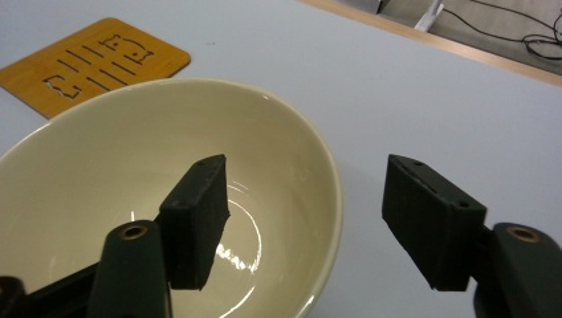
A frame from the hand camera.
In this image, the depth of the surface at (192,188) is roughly 8cm.
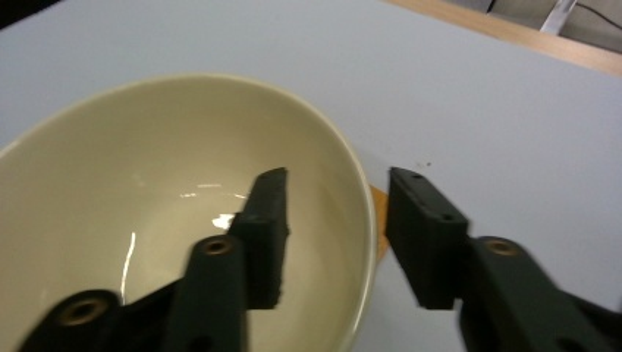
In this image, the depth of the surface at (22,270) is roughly 11cm.
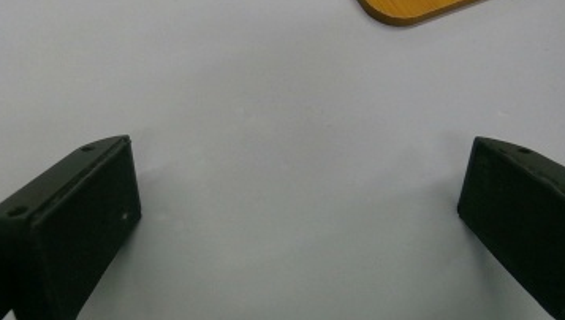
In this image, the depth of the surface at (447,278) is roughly 9cm.
